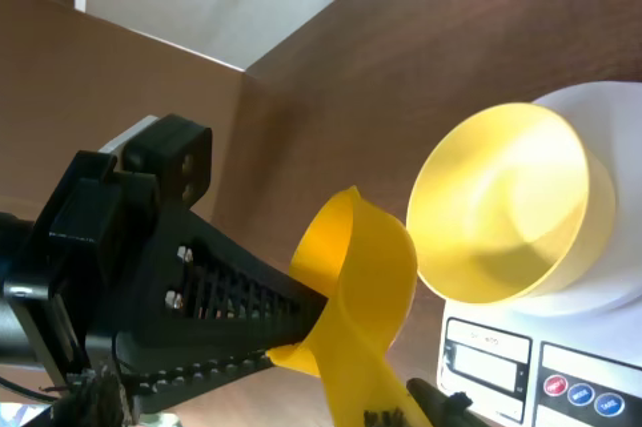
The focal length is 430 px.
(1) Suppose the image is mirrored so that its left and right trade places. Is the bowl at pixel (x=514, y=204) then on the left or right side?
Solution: Left
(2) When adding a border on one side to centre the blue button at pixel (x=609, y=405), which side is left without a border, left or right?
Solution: Left
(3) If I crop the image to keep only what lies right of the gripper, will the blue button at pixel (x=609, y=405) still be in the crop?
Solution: Yes
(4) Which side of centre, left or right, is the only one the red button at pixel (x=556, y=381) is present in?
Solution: Right
